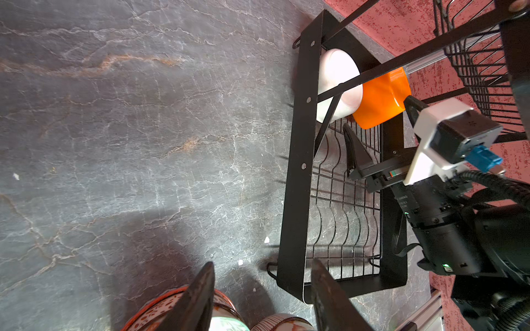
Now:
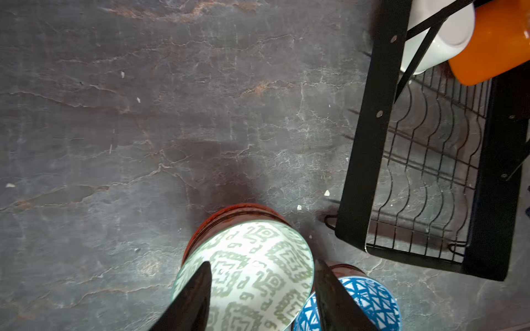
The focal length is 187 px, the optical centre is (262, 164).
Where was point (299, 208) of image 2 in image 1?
[240, 262]
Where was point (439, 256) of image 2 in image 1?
[363, 271]
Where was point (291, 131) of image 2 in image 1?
[226, 185]
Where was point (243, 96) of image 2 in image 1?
[170, 156]
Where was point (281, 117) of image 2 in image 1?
[215, 172]
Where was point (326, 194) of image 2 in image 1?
[266, 241]
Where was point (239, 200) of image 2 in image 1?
[171, 273]
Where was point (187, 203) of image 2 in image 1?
[99, 297]
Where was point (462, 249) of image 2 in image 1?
[378, 261]
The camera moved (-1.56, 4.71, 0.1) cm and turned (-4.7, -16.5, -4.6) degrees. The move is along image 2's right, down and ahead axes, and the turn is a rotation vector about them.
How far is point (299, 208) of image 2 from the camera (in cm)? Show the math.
Same point in image 1: (240, 262)
Lens distortion: small, but non-square pixels can throw off triangulation
Depth by eye ≈ 26.2 cm
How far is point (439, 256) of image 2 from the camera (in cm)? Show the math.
Same point in image 1: (363, 271)
Lens distortion: small, but non-square pixels can throw off triangulation
Depth by eye ≈ 32.2 cm
